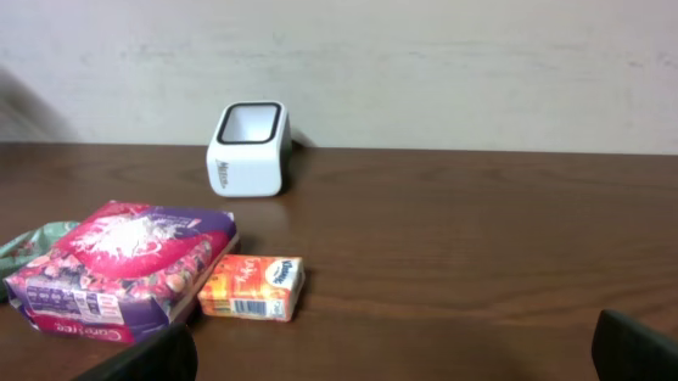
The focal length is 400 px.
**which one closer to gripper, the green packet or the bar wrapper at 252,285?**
The closer one is the bar wrapper.

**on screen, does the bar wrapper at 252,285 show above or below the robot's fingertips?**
The bar wrapper at 252,285 appears above the robot's fingertips in the 2D image.

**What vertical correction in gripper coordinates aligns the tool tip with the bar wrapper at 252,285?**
Go 11.0 cm down.

